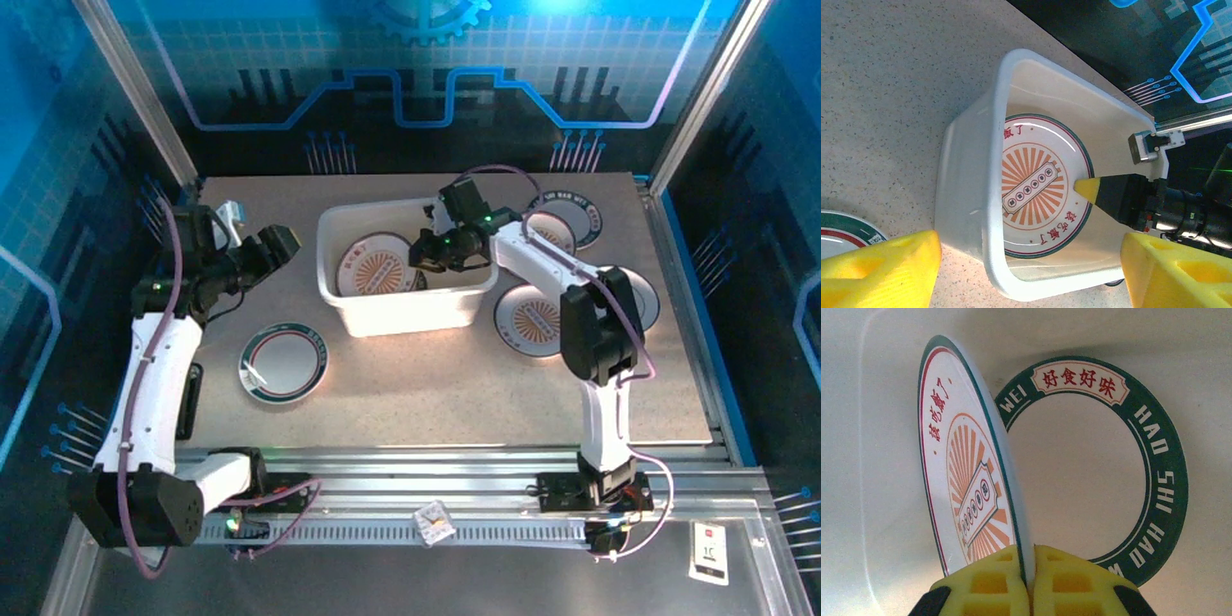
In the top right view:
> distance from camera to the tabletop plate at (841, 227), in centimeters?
25.8 centimeters
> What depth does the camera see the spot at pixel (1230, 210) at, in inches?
11.0 inches
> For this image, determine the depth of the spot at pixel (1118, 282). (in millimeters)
557 millimeters
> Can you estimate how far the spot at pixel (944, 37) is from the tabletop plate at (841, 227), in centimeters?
30.0 centimeters
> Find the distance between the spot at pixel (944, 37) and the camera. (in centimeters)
39.1 centimeters
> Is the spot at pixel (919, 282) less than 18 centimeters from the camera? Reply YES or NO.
YES
